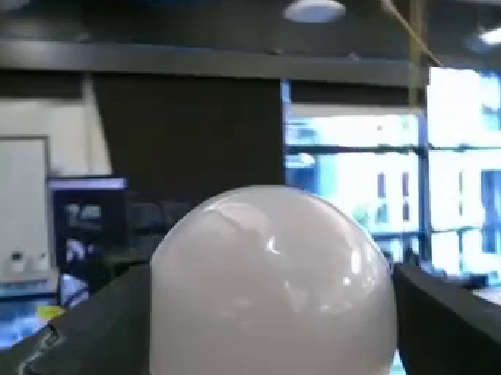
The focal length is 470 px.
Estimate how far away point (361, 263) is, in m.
0.097
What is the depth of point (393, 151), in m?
4.343
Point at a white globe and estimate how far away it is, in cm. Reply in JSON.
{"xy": [275, 311], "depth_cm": 9.0}
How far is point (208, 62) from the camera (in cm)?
368.7
